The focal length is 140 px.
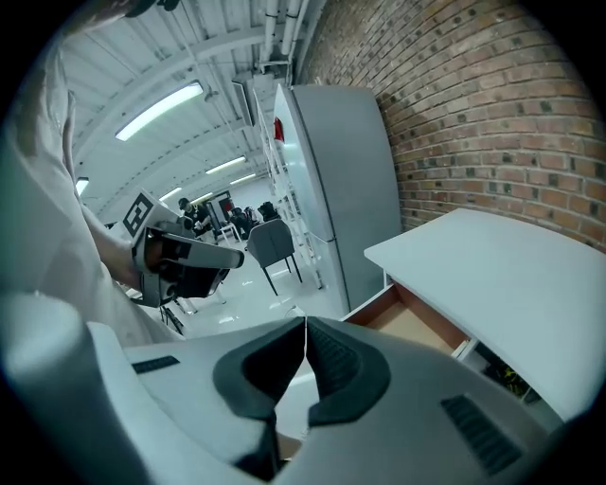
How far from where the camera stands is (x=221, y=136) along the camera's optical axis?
240.9 centimetres

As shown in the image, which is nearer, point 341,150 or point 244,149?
point 341,150

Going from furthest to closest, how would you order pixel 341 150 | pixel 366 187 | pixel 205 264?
1. pixel 366 187
2. pixel 341 150
3. pixel 205 264

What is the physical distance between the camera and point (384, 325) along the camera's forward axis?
0.438 metres

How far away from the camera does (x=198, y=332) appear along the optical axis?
1.266 meters

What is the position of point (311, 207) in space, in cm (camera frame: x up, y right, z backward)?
(22.0, 3.8, -79.4)

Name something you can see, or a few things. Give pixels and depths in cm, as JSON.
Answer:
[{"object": "drawer", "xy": [406, 322], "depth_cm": 39.8}]

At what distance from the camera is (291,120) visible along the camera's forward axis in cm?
55.5

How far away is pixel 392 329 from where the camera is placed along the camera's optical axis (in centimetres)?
41.1

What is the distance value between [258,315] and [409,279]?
1.463m

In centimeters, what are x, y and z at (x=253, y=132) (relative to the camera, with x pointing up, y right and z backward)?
(268.6, -121.5, -272.9)

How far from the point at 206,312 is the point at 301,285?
1334 millimetres

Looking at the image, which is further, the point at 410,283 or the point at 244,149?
the point at 244,149

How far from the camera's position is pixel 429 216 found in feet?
2.261

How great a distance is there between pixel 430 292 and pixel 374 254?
195 millimetres

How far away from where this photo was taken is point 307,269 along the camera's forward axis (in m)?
1.944

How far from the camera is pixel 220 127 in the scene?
88.56 inches

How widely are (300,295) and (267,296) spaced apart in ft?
1.414
